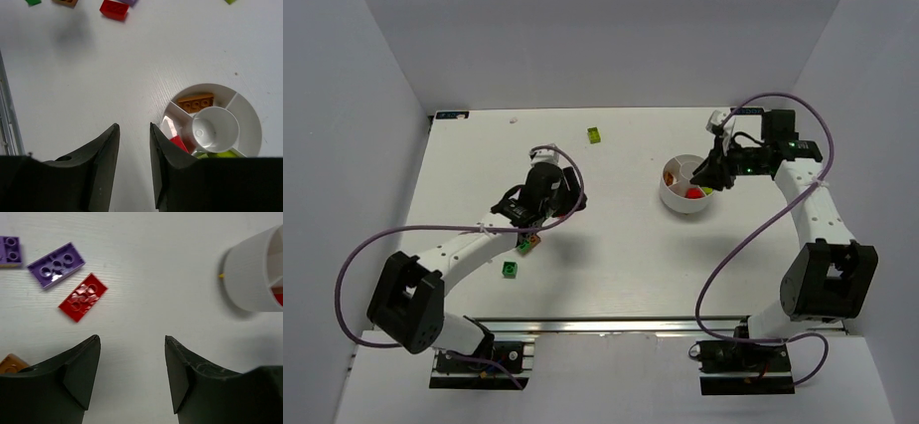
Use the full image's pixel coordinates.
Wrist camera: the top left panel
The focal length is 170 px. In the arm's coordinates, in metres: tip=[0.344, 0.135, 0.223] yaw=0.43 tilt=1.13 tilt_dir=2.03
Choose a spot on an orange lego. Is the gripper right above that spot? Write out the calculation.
Orange lego: pixel (195, 102)
Going straight down, the gripper lands at: (145, 141)
Gap right in the image ~ 0.093 m
Gap up in the image ~ 0.067 m
Image right, in the arm's axes = (cos(yaw), sin(yaw)) = (cos(0.43), sin(0.43)) = (0.909, 0.417)
Image up, in the arm's axes = (-sin(yaw), cos(yaw)) = (-0.417, 0.909)
Move = gap right * image right + gap up * image up = 0.093 * (0.909, 0.417) + 0.067 * (-0.417, 0.909) = (0.057, 0.100) m
New position = tip + move = (0.344, 0.135) + (0.057, 0.100) = (0.401, 0.235) m
Length of the move = sqrt(0.057**2 + 0.100**2) = 0.115 m
Lined up (within 0.02 m)? 0.115 >= 0.02, so no
